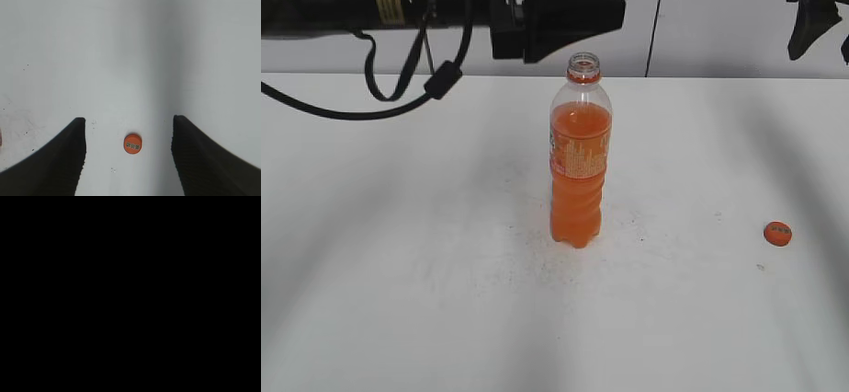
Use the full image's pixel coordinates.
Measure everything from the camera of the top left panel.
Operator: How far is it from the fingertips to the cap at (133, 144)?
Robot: 7.7 in.
